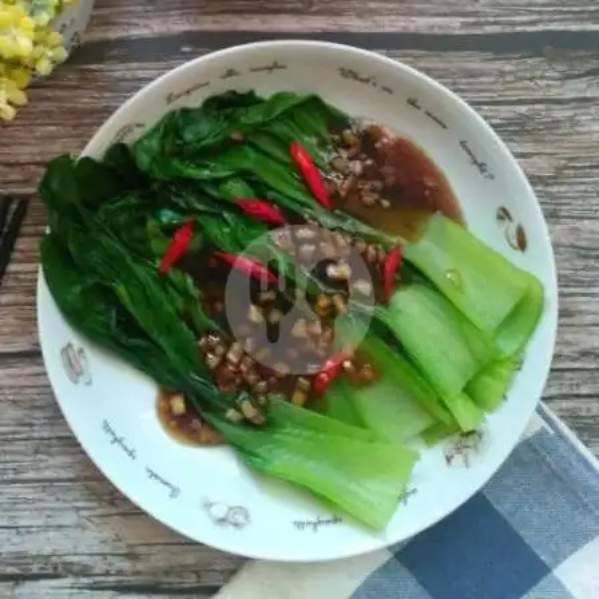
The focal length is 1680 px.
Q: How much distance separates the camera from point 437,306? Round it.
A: 26 inches
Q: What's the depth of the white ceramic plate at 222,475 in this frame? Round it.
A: 26 inches
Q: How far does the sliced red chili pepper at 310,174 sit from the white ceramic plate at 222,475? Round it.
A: 5 inches
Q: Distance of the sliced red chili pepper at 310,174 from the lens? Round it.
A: 26 inches
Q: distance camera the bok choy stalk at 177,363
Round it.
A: 26 inches
